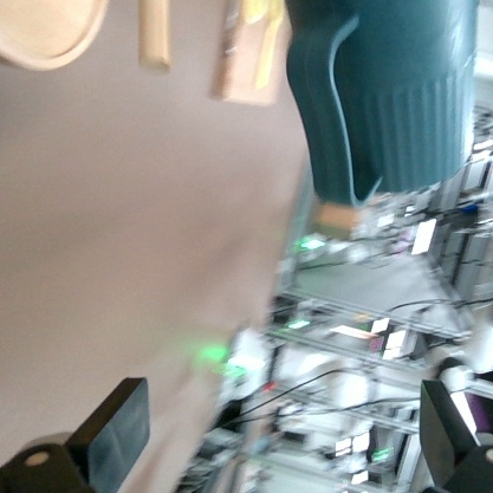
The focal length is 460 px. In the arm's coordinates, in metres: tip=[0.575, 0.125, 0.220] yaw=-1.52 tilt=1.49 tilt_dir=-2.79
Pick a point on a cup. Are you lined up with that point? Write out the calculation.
Cup: pixel (384, 8)
Going straight down, the gripper lands: left of the image
Gap right in the image ≈ 0.134 m
Gap up in the image ≈ 0.035 m
Image right, in the arm's axes = (cos(yaw), sin(yaw)) = (cos(-1.52), sin(-1.52)) = (0.051, -0.999)
Image up, in the arm's axes = (-sin(yaw), cos(yaw)) = (0.999, 0.051)
Move = gap right × image right + gap up × image up = 0.134 × (0.051, -0.999) + 0.035 × (0.999, 0.051) = (0.042, -0.132) m
Target = tip + move = (0.575, 0.125) + (0.042, -0.132) = (0.617, -0.007) m
Distance to move = √(0.042² + (-0.132)²) = 0.139 m
Lined up (within 0.02 m)? 0.139 ≥ 0.02, so no
